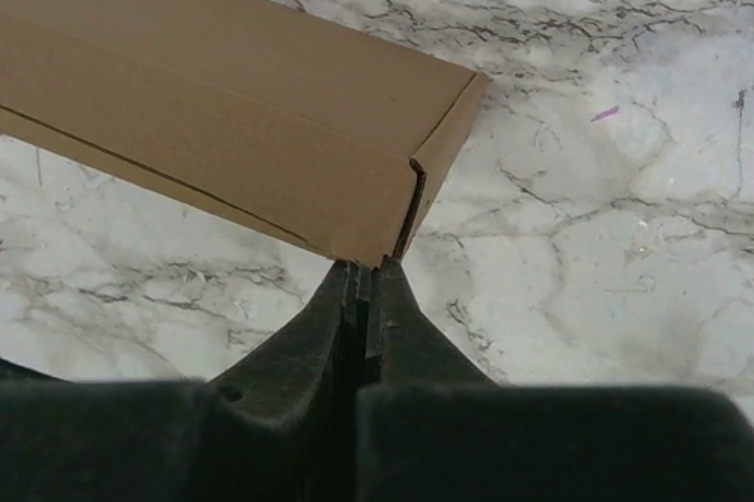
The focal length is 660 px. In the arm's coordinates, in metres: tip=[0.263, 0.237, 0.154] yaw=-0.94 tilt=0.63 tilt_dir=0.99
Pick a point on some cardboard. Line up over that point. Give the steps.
Cardboard: pixel (267, 114)
Where the gripper would land: (468, 140)
Error right in the picture ≈ -0.029 m
Error up in the picture ≈ 0.033 m
Picture right, in the arm's axes = (cos(yaw), sin(yaw)) = (cos(-0.94), sin(-0.94)) = (0.590, -0.808)
Picture up, in the arm's axes = (-sin(yaw), cos(yaw)) = (0.808, 0.590)
Move = error right × picture right + error up × picture up = -0.029 × (0.590, -0.808) + 0.033 × (0.808, 0.590) = (0.010, 0.043) m
Goal = tip + move = (0.263, 0.237) + (0.010, 0.043) = (0.273, 0.280) m
Length of the move = √(0.010² + 0.043²) = 0.044 m
Lined up to begin with (within 0.02 m)? 0.044 ≥ 0.02, so no
